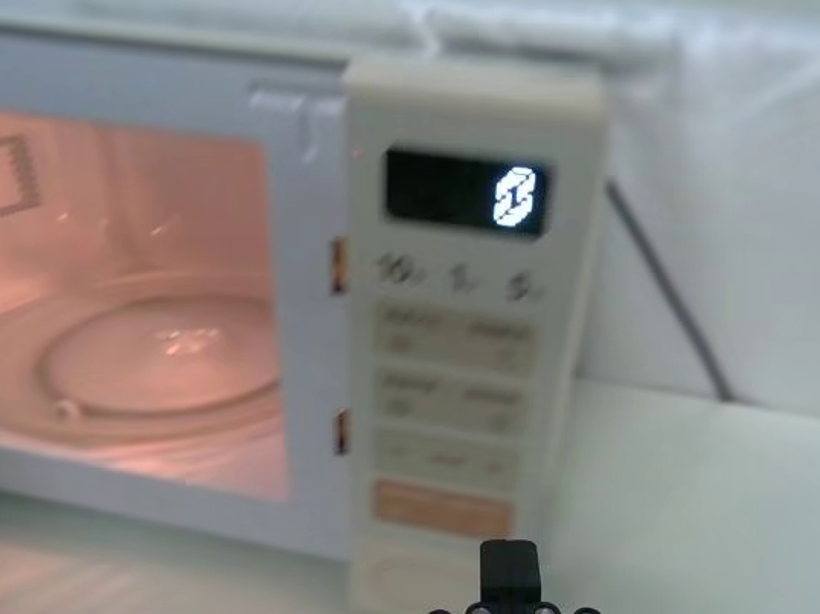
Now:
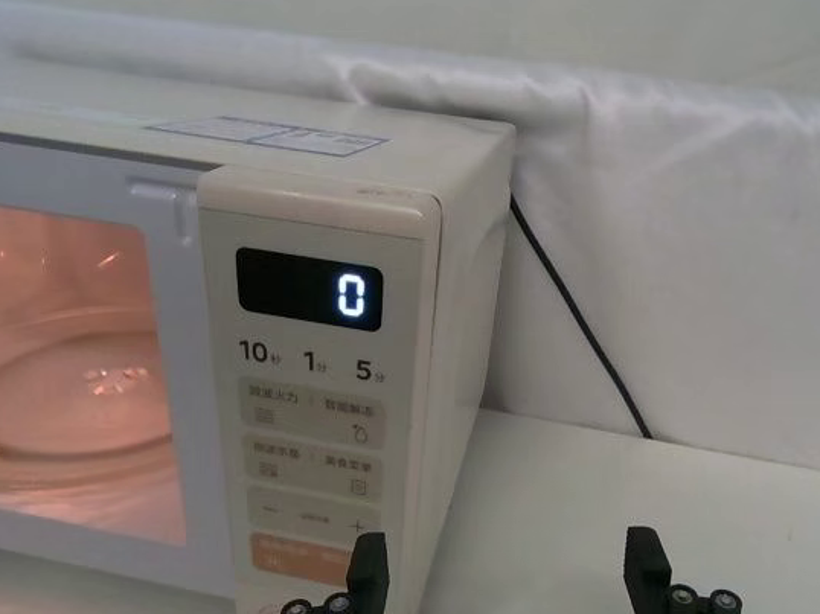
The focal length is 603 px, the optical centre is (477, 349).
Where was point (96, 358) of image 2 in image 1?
[165, 320]
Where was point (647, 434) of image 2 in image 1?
[726, 397]
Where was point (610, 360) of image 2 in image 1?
[691, 319]
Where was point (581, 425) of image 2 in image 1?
[657, 389]
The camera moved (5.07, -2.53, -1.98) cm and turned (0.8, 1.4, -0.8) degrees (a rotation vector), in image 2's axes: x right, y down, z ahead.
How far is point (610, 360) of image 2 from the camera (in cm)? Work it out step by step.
Same point in image 1: (691, 319)
Lens distortion: small
Without the rotation = (691, 319) rotated by (-0.8, -1.4, 0.8) degrees = (675, 331)
Disparity in x = 675 - 610 = 65 px
Pixels from centre = 675 - 477 = 198 px
Depth = (focal length × move right - pixels from centre × move ahead) / disparity = (603 × 5.07 - 198 × (-1.98)) / 65 = (3057.21 - (-392.04)) / 65 = 3449.25 / 65 = 53.1 cm
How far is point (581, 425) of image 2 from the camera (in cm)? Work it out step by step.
Same point in image 1: (657, 389)
Lens distortion: small
Without the rotation = (657, 389) rotated by (-0.8, -1.4, 0.8) degrees = (641, 400)
Disparity in x = 641 - 581 = 60 px
Pixels from centre = 641 - 477 = 164 px
Depth = (focal length × move right - pixels from centre × move ahead) / disparity = (603 × 5.07 - 164 × (-1.98)) / 60 = (3057.21 - (-324.72)) / 60 = 3381.93 / 60 = 56.4 cm
